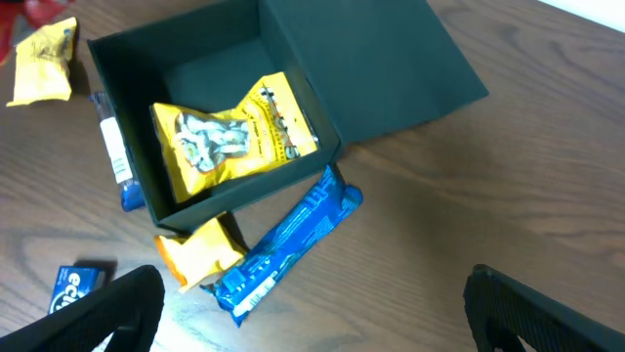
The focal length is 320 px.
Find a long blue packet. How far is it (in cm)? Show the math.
Location: (333, 199)
Edge pixels: (221, 306), (345, 186)
Size in the image = √((345 - 221)² + (306 - 186)²) = 173 px
True size ≈ 16.8 cm
Distance = focal length × true size / size in the image = 320 × 16.8 / 173 = 31.1 cm
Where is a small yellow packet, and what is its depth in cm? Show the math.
Location: (200, 255)
Edge pixels: (167, 266), (227, 236)
Size in the image = √((227 - 167)² + (266 - 236)²) = 67 px
True size ≈ 6.5 cm
Distance = focal length × true size / size in the image = 320 × 6.5 / 67 = 31.0 cm
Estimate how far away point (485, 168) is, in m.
0.391
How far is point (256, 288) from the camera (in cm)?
28.7
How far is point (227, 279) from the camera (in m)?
0.294
